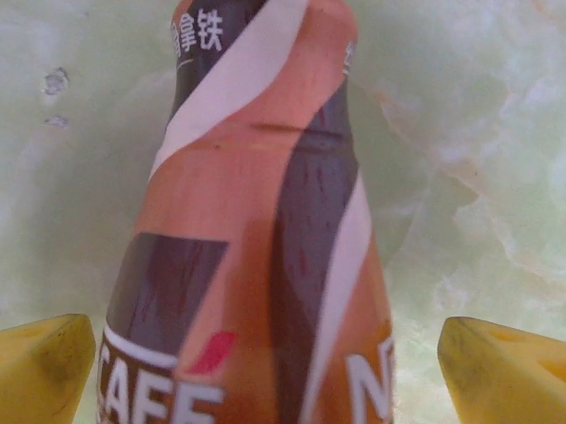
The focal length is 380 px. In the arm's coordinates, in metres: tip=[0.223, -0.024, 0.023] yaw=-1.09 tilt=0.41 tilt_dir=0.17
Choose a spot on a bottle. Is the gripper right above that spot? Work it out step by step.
Bottle: pixel (249, 312)
Going straight down, the gripper lands at: (265, 312)
Offset right in the image ≈ -0.007 m
Offset up in the image ≈ 0.015 m
Image right, in the arm's axes = (cos(yaw), sin(yaw)) = (cos(-1.09), sin(-1.09)) = (0.462, -0.887)
Image up, in the arm's axes = (-sin(yaw), cos(yaw)) = (0.887, 0.462)
Move = offset right × image right + offset up × image up = -0.007 × (0.462, -0.887) + 0.015 × (0.887, 0.462) = (0.010, 0.013) m
Target = tip + move = (0.223, -0.024) + (0.010, 0.013) = (0.233, -0.011) m
Length of the move = √(0.010² + 0.013²) = 0.016 m
Lined up (within 0.02 m)? 0.016 < 0.02, so yes
